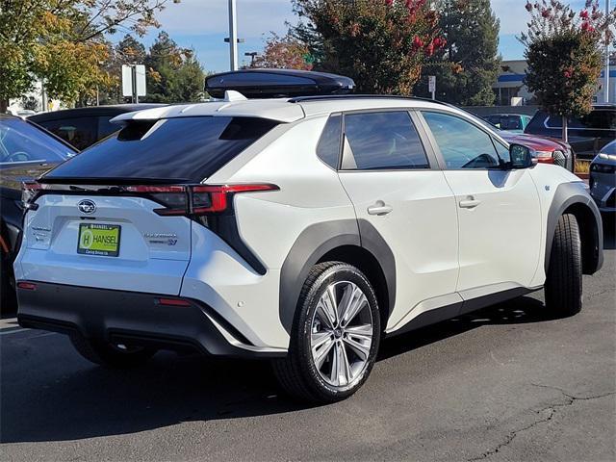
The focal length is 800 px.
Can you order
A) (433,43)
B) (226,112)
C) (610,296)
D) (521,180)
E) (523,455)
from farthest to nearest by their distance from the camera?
(433,43) → (610,296) → (521,180) → (226,112) → (523,455)

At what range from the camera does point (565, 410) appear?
4.41m

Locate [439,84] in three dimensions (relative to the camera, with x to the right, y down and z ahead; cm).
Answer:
(1285, -1436, 7844)

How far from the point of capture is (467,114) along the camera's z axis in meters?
5.89

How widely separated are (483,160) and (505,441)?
93.4 inches

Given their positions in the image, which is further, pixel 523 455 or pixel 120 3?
pixel 120 3

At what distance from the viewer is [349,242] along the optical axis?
4.47 metres

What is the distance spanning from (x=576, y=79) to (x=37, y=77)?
12552 millimetres

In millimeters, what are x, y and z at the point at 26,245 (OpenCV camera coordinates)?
(-1623, 86, 4621)

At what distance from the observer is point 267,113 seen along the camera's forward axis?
449 cm

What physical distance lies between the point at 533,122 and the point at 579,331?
14407 mm

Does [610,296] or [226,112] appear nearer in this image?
[226,112]

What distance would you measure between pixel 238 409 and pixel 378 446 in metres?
0.95

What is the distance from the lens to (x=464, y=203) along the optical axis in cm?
533

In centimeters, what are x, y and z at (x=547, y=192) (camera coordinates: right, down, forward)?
(182, -29, 611)

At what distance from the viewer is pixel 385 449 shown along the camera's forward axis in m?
3.93

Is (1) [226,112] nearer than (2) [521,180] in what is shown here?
Yes

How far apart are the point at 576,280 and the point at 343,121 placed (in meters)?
2.58

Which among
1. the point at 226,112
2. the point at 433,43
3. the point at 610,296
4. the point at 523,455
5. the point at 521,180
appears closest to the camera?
the point at 523,455

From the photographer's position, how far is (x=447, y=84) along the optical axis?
255 feet

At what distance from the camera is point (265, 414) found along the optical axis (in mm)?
4445

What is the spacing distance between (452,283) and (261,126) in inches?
67.9

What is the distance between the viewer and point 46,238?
4.50m
